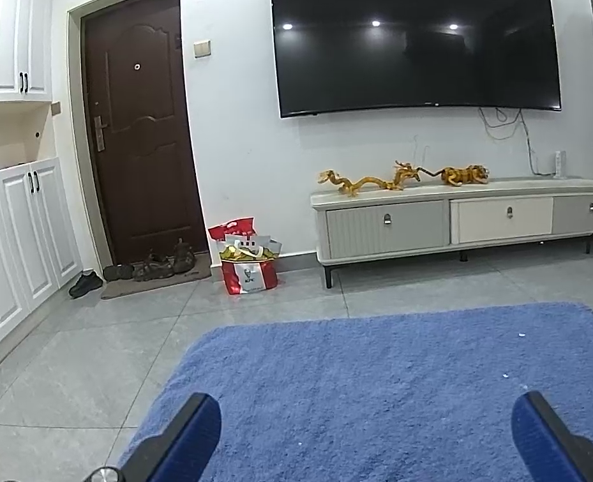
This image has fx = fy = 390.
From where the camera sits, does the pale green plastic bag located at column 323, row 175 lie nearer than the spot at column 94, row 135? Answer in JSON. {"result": null}
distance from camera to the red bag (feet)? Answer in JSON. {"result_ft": 6.3}
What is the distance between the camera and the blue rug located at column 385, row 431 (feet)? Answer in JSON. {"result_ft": 1.1}
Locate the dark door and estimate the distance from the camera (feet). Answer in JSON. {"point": [136, 124], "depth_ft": 8.3}
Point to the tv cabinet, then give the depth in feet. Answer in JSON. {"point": [468, 226], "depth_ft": 5.8}
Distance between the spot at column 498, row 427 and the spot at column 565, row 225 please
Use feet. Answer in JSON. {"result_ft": 6.3}
